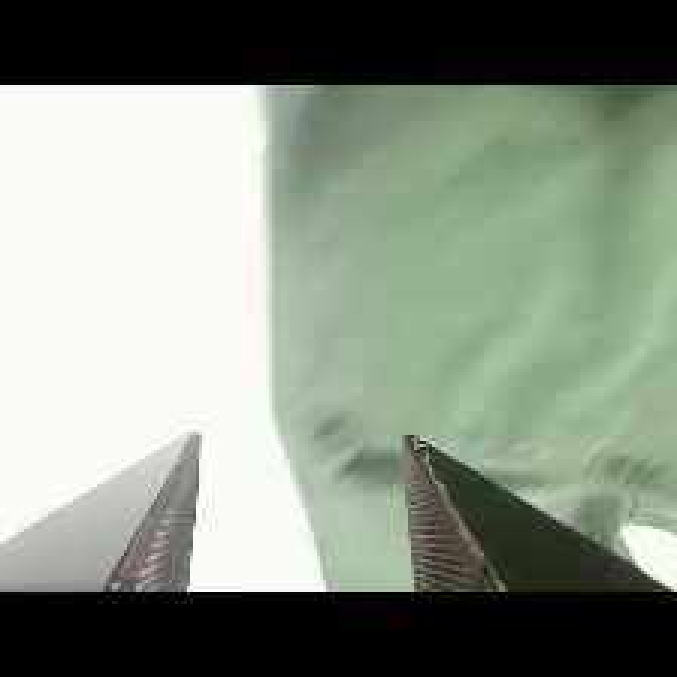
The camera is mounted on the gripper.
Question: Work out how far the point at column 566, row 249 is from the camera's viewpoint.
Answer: 26.2 centimeters

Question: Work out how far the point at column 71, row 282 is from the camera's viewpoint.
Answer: 20.4 centimeters

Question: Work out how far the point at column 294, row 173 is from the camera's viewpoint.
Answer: 20.5 centimeters

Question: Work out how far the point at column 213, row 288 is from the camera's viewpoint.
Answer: 22.0 centimeters

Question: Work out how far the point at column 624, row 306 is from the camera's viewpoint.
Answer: 29.3 centimeters

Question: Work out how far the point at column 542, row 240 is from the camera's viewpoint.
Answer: 25.5 centimeters

